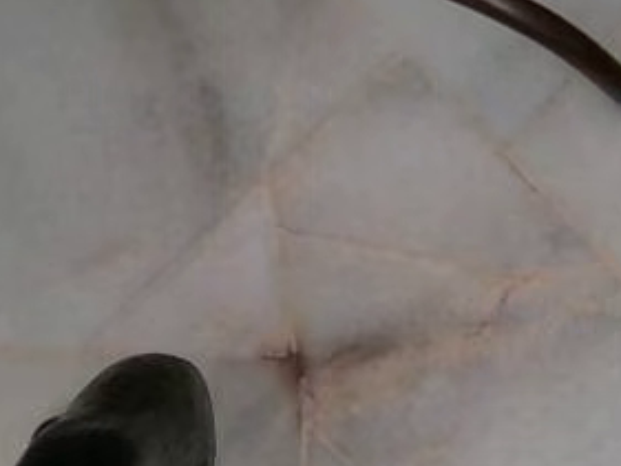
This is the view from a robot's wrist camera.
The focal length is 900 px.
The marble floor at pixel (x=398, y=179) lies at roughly 67.0 cm from the camera.
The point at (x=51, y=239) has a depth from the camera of 71.1 cm.
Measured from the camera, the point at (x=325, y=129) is 68.8 cm away.
